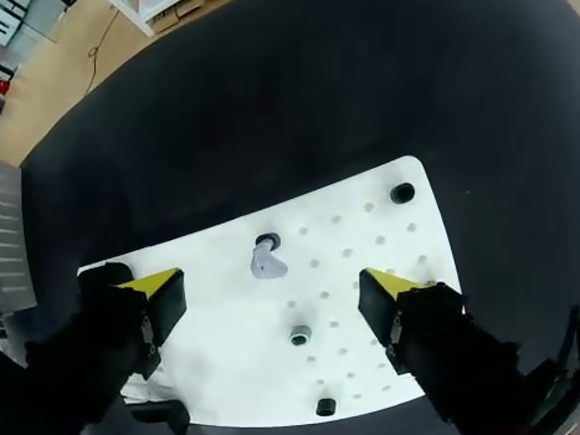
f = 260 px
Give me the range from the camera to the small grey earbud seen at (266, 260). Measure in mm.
about 122 mm
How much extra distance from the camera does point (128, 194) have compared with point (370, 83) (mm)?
about 34 mm
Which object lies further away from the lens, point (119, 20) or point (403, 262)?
point (119, 20)
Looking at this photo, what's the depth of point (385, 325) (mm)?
about 85 mm
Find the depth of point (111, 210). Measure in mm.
about 189 mm
